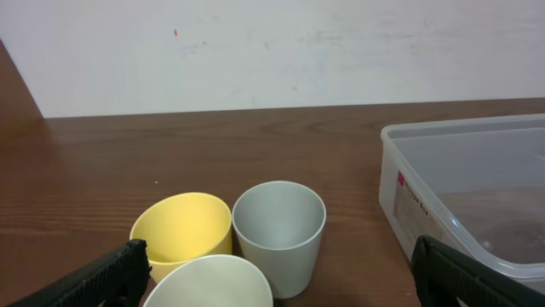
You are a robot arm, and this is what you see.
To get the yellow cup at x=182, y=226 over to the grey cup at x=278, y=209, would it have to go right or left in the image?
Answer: right
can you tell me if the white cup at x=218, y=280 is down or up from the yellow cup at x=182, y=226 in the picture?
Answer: down
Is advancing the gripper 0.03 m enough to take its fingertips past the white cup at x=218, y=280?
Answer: no
